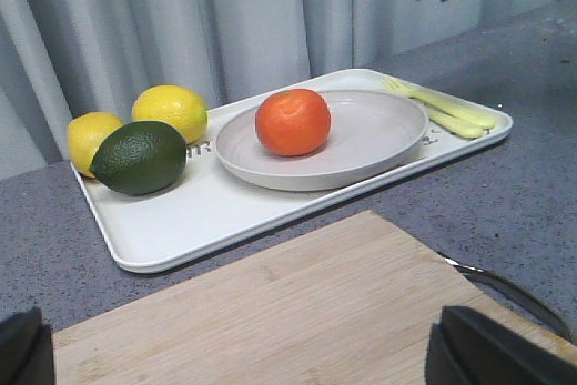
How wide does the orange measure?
6.8 centimeters

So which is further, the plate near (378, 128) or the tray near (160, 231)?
The plate

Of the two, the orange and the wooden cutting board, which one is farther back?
The orange

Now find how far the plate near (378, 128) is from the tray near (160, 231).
25.0 centimeters

